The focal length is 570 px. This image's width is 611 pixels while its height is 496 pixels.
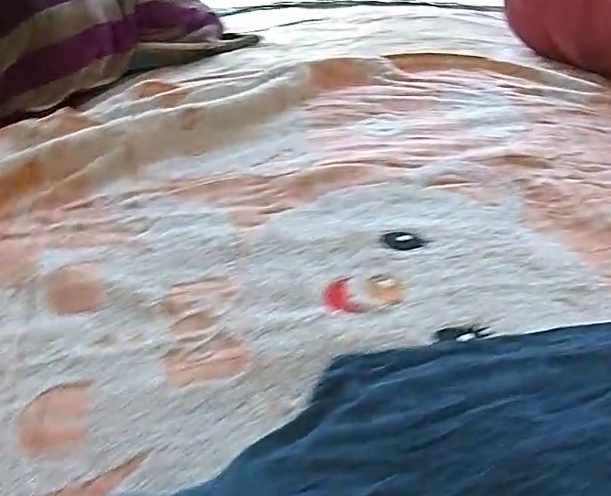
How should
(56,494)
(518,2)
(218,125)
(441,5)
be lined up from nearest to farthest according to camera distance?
(56,494)
(218,125)
(518,2)
(441,5)

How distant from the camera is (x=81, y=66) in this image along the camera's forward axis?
675 mm

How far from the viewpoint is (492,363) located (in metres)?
0.271

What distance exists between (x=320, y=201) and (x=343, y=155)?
88 mm

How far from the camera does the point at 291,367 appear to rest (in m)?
0.307

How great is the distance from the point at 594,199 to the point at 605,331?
21.5 centimetres

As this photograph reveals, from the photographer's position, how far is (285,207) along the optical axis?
459 mm

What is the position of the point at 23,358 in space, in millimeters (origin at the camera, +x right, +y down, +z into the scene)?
(-187, 59, 330)

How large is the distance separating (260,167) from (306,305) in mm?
203

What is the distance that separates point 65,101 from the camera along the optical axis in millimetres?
676

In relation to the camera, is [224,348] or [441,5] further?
[441,5]

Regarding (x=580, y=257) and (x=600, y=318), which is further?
(x=580, y=257)

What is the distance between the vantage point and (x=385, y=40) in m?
0.938

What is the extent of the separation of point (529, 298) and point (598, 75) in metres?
0.648

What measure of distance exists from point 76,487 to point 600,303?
1.111 ft

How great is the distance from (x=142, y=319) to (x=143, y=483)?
0.127 metres

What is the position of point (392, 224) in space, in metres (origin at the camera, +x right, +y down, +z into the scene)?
(0.066, -0.018, 0.429)

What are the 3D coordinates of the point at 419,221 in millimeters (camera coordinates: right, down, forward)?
(87, -21, 432)

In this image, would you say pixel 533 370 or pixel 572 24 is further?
pixel 572 24

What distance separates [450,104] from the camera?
25.76 inches

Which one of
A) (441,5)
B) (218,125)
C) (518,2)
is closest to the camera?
(218,125)

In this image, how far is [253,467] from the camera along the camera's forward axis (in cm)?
22.5

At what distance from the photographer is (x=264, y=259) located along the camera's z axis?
399 millimetres
